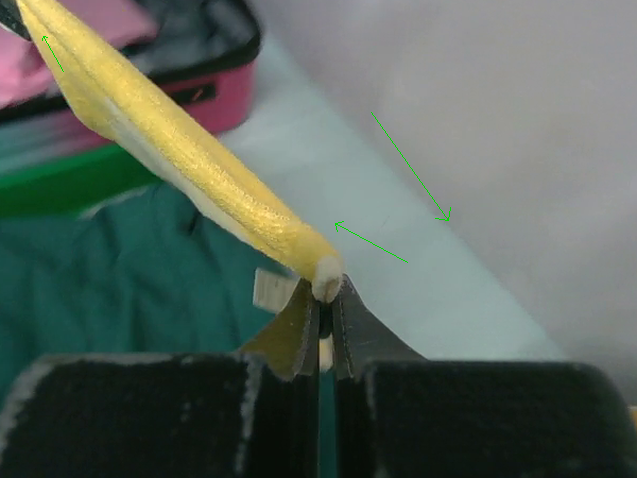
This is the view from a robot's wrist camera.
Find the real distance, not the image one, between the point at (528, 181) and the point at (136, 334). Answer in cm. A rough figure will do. 36 centimetres.
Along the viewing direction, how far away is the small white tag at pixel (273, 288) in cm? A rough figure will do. 31 centimetres.
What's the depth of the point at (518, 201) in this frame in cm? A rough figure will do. 40 centimetres.
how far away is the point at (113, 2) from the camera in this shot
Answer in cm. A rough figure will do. 51 centimetres.
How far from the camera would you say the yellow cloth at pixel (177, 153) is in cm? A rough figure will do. 13 centimetres.
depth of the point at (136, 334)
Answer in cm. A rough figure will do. 29 centimetres.
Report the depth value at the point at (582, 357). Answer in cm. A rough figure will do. 42 centimetres.
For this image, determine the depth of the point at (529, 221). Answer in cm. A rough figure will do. 40 centimetres.
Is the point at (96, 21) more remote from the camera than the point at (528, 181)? Yep.
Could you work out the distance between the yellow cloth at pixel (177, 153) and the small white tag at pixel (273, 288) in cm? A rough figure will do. 19 centimetres.
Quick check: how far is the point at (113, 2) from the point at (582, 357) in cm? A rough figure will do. 68 centimetres.
